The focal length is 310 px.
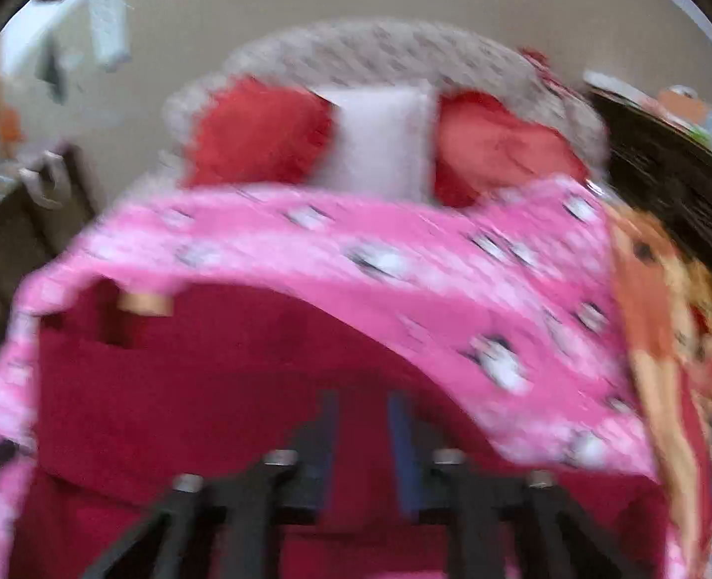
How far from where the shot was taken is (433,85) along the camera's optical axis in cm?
63.0

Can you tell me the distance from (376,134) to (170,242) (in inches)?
18.68

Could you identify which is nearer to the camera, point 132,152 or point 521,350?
point 521,350

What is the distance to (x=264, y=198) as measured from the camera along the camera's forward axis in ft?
1.218

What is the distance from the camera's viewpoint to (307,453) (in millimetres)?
79

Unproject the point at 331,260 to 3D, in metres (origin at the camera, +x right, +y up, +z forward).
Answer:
(-0.020, 0.024, 0.252)

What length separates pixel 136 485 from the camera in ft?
0.408

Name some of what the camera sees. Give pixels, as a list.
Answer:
- orange patterned cloth [663, 345]
- garment [196, 395]

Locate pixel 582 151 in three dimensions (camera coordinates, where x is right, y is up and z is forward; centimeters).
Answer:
(64.8, 42.1, 64.5)

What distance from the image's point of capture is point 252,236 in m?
0.298

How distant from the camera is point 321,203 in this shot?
33.9 cm

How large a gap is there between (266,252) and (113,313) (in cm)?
16.4

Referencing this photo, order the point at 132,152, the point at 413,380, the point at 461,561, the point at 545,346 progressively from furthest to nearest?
the point at 132,152
the point at 545,346
the point at 413,380
the point at 461,561

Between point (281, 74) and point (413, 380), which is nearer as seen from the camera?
point (413, 380)

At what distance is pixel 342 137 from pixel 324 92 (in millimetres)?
165

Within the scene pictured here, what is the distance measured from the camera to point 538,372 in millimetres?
190

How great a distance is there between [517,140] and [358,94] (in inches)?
15.05

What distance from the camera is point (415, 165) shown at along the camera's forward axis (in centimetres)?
64.2
